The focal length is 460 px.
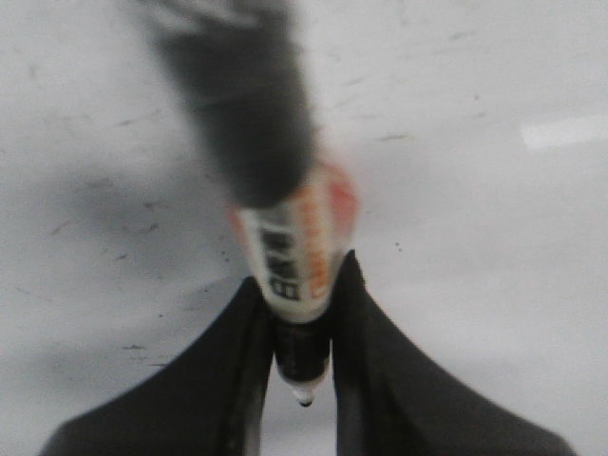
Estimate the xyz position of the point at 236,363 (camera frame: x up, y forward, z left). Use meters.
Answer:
(-0.026, 0.077, 0.011)

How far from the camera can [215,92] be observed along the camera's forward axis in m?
0.098

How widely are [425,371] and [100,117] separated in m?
0.083

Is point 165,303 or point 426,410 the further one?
point 165,303

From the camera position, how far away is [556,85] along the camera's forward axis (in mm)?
96

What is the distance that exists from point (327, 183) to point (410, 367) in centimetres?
4.8

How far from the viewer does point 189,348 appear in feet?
0.279

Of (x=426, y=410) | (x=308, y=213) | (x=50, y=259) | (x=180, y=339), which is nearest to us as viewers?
(x=426, y=410)

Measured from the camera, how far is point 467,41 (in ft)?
0.295

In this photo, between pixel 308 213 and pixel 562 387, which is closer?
pixel 308 213

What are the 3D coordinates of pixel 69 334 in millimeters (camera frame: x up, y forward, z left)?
(-42, 156, 78)

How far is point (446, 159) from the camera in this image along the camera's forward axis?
4.25 inches

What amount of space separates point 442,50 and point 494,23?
10mm

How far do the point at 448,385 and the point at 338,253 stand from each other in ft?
0.164

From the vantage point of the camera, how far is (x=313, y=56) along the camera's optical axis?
93 millimetres

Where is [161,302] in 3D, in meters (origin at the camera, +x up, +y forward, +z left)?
(-0.029, 0.144, 0.044)

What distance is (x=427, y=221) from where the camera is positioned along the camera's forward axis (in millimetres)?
121

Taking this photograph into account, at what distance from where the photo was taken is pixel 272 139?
0.337 feet

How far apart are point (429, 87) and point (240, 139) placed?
0.042 metres

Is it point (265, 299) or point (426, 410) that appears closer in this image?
point (426, 410)

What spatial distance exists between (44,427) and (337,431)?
164mm

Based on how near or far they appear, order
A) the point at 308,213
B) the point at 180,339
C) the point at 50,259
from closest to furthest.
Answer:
1. the point at 308,213
2. the point at 50,259
3. the point at 180,339

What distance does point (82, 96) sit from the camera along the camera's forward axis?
9.9cm
